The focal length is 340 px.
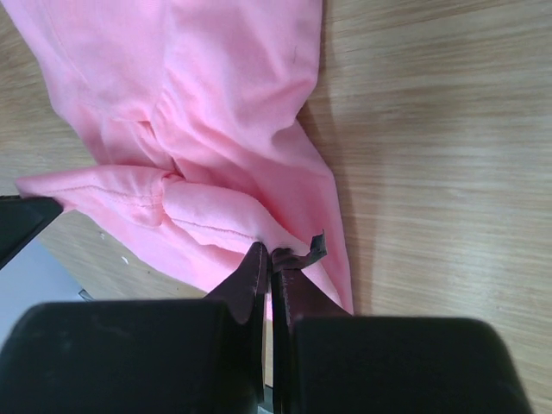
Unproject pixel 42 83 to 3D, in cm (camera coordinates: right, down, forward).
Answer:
(-18.3, -9.6, 26.0)

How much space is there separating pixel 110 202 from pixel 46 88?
0.383 ft

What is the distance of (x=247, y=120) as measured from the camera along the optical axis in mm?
154

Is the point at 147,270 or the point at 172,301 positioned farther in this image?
the point at 147,270

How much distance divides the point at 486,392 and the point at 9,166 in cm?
55.3

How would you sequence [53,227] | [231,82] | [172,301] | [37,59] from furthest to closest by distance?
1. [53,227]
2. [37,59]
3. [231,82]
4. [172,301]

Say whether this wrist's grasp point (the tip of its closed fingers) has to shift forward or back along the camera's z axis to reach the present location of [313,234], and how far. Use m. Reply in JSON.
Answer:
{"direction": "forward", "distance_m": 0.032}

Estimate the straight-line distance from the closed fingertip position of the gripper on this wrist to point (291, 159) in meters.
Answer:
0.044

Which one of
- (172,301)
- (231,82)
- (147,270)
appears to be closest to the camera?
(172,301)

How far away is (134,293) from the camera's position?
1.755 ft

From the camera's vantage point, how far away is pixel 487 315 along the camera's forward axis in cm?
17.9

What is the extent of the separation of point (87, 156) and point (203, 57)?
0.209m

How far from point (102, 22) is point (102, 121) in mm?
73

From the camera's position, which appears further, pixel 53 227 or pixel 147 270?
pixel 53 227

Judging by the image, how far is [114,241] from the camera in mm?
414

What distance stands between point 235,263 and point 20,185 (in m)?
0.159

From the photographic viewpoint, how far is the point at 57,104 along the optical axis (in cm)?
24.2

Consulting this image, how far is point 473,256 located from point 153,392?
0.167 meters

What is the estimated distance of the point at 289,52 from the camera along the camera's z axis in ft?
0.436

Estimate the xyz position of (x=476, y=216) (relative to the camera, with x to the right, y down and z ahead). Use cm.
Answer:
(8.6, 0.4, 14.5)

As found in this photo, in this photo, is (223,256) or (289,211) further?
(223,256)

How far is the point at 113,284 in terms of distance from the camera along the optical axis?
0.572 m

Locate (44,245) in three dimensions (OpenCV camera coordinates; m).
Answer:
(-0.459, 0.076, 0.659)

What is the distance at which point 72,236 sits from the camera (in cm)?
50.8

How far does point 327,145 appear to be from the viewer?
0.161 meters

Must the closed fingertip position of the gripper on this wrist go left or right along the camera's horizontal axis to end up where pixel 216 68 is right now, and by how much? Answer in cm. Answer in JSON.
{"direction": "left", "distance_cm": 2.3}

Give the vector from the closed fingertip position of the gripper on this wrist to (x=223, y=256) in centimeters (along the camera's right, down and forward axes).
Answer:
(-3.3, 1.5, 7.4)
